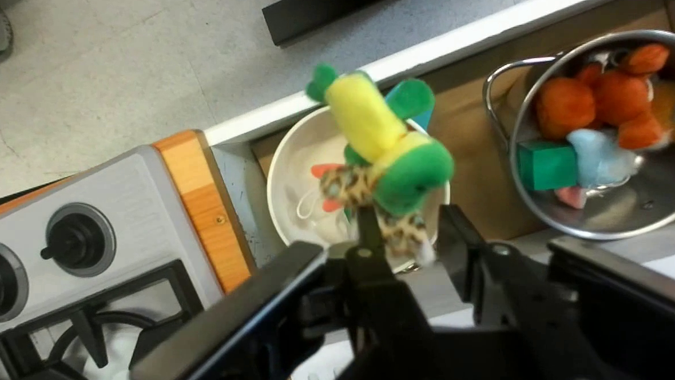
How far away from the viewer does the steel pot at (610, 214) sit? 28.8 centimetres
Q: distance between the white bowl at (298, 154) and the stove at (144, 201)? 11.0 centimetres
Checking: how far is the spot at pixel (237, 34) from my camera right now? 83.4 centimetres
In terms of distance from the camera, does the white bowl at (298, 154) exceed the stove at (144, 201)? yes
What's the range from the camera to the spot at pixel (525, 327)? 8.6 centimetres
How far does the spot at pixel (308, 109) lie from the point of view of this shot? 26.6 centimetres
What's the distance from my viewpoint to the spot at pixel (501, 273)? 10.8 centimetres
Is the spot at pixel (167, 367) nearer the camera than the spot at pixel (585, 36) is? yes
